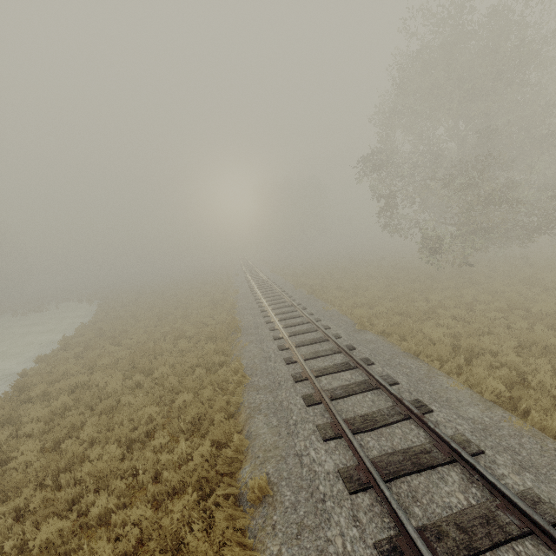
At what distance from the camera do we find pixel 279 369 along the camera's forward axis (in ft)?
29.7

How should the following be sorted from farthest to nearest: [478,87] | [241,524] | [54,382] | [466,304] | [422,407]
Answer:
[478,87] → [466,304] → [54,382] → [422,407] → [241,524]

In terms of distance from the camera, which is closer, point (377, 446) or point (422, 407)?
point (377, 446)

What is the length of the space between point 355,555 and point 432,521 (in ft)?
3.78

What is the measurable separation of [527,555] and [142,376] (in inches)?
440

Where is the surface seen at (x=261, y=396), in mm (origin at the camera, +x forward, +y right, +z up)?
(7875, -480, -3359)

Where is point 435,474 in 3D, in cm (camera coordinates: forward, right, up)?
(456, 259, -323)

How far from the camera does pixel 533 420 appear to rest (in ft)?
18.5

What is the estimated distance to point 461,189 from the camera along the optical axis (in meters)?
16.0

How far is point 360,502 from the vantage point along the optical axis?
169 inches

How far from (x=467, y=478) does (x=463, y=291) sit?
12.7m

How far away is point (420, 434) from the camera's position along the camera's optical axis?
17.8 ft

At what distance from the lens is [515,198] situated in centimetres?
1565

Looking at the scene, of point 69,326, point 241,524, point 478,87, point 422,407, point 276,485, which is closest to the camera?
point 241,524

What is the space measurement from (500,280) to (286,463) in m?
18.2

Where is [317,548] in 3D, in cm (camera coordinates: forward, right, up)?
(388, 55, -378)

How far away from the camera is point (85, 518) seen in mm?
5227

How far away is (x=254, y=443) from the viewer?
6.12 m

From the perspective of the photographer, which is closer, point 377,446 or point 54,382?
point 377,446

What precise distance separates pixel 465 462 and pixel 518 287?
1396cm

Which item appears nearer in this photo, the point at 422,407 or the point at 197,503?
the point at 197,503
